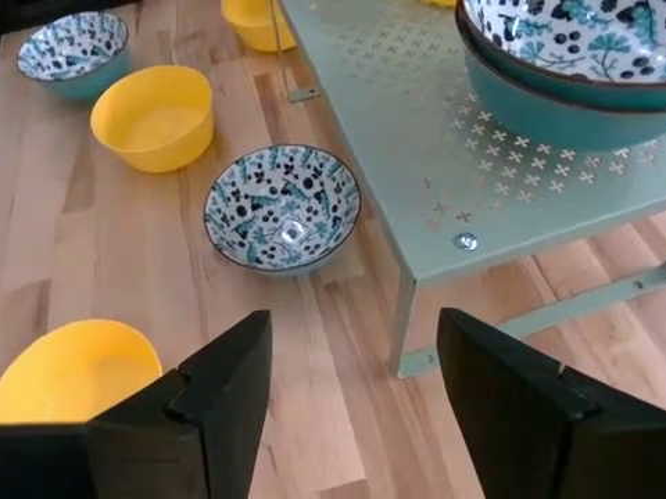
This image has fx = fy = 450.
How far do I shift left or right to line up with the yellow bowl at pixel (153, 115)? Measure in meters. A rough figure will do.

left: 0.19 m

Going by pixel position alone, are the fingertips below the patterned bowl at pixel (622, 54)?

yes

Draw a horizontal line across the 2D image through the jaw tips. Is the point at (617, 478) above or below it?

below

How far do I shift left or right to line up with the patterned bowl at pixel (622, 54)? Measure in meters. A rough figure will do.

right: 0.14 m

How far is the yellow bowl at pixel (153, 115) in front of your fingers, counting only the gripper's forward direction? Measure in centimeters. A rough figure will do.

roughly 41 cm

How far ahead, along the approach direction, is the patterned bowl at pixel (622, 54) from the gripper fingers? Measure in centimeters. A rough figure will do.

roughly 14 cm

